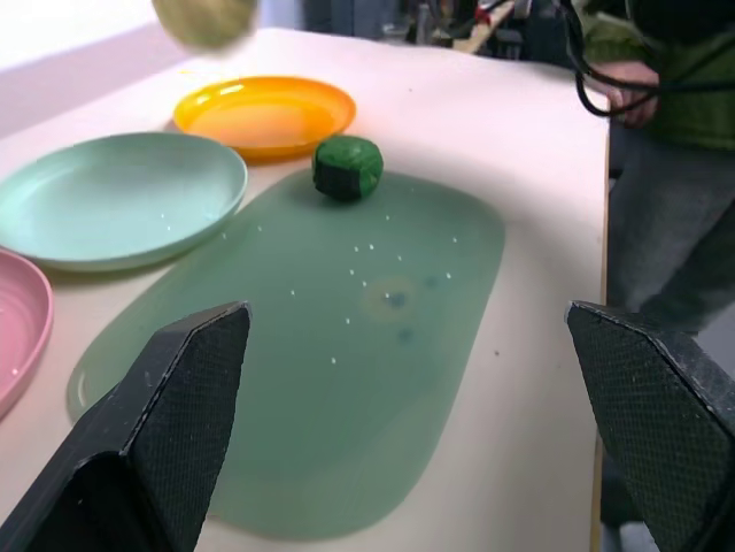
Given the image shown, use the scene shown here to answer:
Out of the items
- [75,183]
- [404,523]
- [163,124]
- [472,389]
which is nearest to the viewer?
[404,523]

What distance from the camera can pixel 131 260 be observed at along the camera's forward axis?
297 mm

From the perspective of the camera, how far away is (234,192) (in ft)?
1.235

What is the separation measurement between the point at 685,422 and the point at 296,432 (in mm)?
188

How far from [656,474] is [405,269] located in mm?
252

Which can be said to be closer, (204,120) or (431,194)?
(431,194)

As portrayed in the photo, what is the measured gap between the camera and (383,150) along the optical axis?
0.461 metres

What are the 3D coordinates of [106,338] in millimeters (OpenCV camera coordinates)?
(-153, 36, 265)

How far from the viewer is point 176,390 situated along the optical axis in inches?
2.61

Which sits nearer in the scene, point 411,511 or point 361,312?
point 411,511

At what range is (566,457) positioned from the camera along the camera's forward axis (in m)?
0.223

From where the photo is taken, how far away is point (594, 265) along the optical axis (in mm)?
338

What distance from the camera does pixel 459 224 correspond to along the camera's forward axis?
1.196 feet

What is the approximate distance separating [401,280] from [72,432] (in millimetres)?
262

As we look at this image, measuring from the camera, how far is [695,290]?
2.734ft

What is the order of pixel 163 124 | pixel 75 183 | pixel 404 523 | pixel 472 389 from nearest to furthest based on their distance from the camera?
pixel 404 523 < pixel 472 389 < pixel 75 183 < pixel 163 124

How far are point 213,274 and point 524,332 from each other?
0.209m

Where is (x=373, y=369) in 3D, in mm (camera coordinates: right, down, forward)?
(4, 52, 256)

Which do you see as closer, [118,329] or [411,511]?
[411,511]

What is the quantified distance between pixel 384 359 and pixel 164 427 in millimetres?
204

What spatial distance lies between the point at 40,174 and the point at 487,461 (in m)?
0.406

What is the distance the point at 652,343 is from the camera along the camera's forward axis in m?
0.072

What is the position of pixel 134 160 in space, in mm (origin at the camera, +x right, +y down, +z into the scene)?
(-212, -107, 412)
